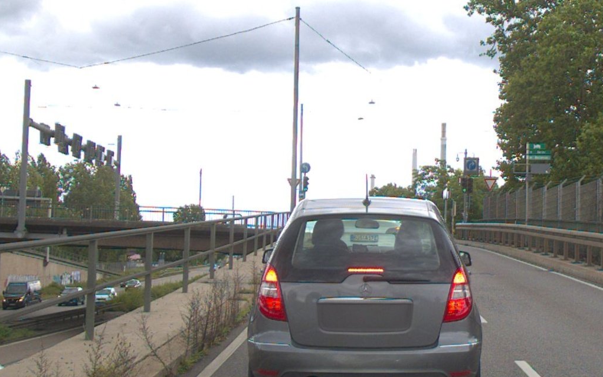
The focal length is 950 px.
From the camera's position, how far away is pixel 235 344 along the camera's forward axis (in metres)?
10.5

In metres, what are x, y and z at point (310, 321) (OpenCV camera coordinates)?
(0.06, 0.89, 6.75)

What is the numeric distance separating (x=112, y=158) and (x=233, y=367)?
231ft

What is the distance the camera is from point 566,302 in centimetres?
1511

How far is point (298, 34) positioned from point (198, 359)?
44.5 m

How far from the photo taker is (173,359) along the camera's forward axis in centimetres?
855

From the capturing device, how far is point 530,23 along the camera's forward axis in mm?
41576

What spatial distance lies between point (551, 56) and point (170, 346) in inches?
1100

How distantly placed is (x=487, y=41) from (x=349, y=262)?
1519 inches

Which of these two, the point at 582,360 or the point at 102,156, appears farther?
the point at 102,156

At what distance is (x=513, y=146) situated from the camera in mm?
41698

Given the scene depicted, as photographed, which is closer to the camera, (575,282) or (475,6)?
(575,282)

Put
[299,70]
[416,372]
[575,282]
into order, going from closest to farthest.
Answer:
[416,372] → [575,282] → [299,70]

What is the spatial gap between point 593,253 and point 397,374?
684 inches

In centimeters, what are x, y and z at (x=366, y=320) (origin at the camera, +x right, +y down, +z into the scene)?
(46, 89, 673)

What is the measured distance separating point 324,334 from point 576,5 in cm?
3216

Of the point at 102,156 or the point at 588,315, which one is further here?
the point at 102,156

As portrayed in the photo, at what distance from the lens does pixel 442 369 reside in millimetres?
6634

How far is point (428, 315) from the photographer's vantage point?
6721mm

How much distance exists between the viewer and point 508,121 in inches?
1746

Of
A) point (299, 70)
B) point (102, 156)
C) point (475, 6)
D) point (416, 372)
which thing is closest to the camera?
point (416, 372)

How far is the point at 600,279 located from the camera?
19.4 meters

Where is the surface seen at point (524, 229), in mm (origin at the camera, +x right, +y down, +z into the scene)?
(7525, 1331, 31564)
